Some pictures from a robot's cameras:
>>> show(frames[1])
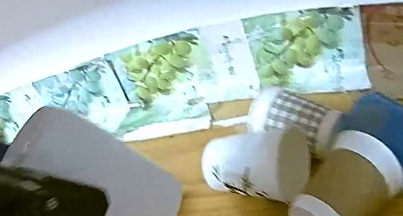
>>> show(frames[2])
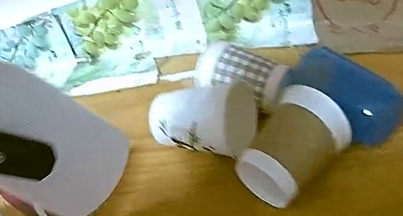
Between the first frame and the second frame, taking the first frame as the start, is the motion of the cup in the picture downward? no
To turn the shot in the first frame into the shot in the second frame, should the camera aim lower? yes
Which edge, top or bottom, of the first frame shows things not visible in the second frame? top
